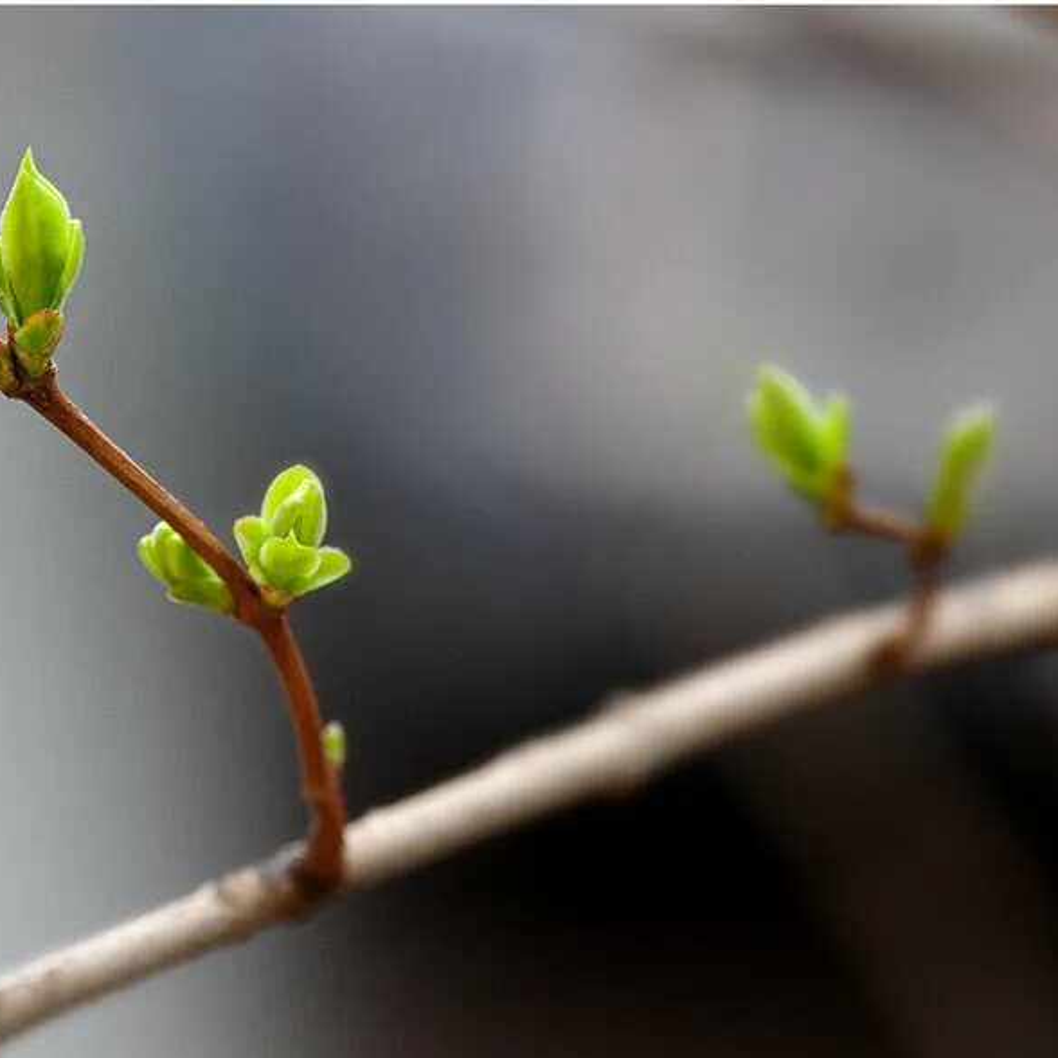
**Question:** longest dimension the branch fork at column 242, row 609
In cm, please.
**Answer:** 3.6 cm

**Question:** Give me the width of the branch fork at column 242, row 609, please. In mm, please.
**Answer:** 3 mm

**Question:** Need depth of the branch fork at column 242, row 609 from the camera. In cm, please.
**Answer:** 13.1 cm

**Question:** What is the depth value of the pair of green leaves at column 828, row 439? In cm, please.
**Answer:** 17.5 cm

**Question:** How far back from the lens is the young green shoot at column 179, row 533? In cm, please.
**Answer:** 12.3 cm

